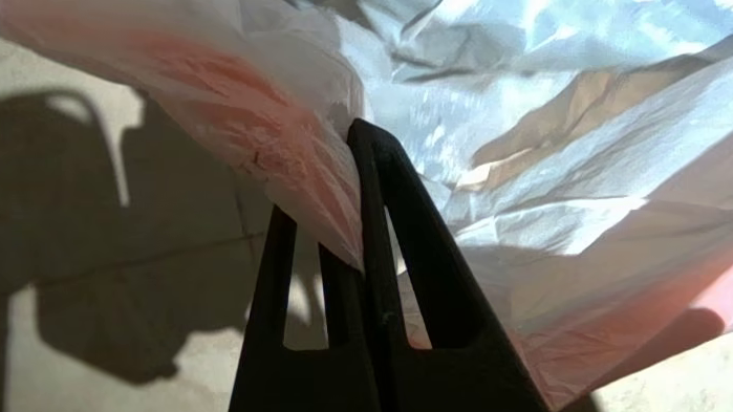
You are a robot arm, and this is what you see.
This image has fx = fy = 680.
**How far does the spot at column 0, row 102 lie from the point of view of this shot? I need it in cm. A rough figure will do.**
42

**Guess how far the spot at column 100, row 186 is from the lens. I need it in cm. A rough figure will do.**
44

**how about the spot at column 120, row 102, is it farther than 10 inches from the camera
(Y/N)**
Y

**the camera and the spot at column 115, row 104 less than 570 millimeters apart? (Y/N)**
Y

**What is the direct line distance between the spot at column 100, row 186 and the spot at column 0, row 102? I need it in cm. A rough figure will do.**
9

